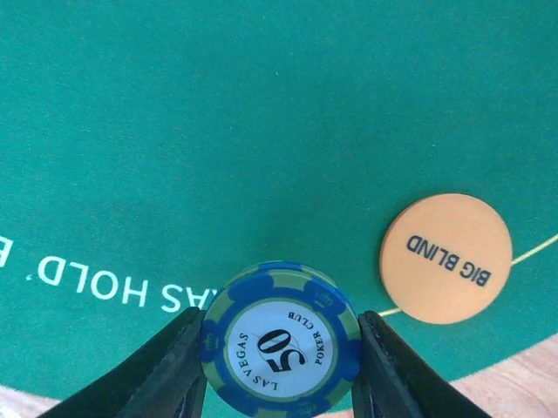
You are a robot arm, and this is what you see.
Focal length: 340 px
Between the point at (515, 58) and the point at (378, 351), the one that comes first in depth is the point at (378, 351).
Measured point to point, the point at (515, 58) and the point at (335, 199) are 8 centimetres apart.
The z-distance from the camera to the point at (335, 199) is 12 centimetres.
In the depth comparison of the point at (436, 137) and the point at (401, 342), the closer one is the point at (401, 342).
